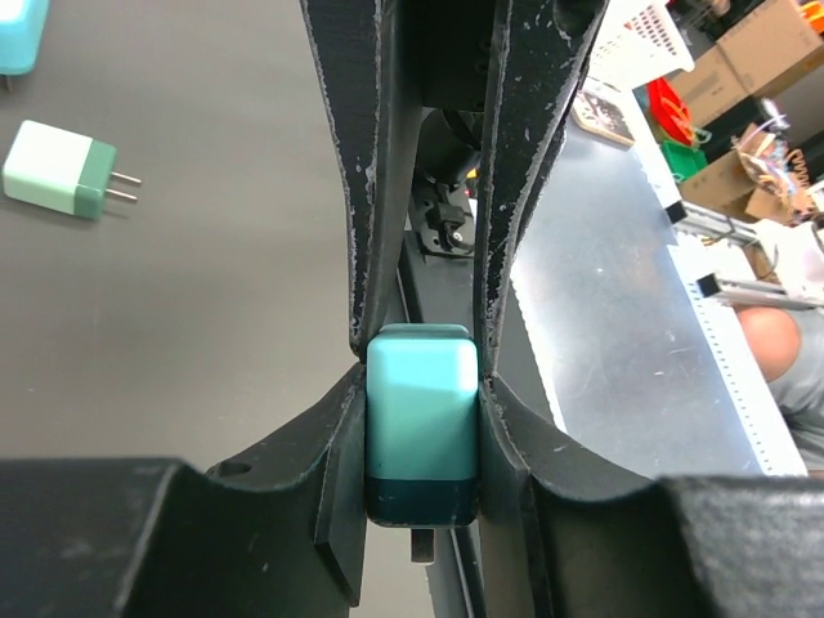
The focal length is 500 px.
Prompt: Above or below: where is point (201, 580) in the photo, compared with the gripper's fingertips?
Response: Point (201, 580) appears below the gripper's fingertips in the photo.

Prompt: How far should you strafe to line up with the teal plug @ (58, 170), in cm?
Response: Roughly 19.5 centimetres left.

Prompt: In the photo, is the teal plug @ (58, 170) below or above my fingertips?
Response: In the photo, the teal plug @ (58, 170) is above the fingertips.

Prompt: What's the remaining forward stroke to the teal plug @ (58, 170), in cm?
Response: 14.5 centimetres ahead.

